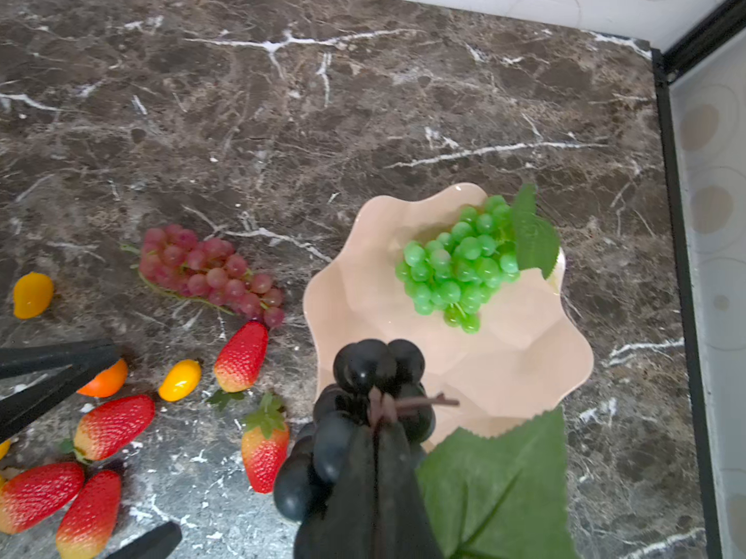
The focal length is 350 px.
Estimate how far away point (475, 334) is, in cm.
35.4
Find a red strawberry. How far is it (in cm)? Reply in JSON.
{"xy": [80, 540], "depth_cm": 27.3}
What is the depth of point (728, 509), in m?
0.388
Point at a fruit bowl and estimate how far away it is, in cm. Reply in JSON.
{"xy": [510, 368], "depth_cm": 33.7}
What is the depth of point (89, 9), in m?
0.409
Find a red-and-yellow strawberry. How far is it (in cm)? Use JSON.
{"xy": [266, 437], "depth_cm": 29.6}
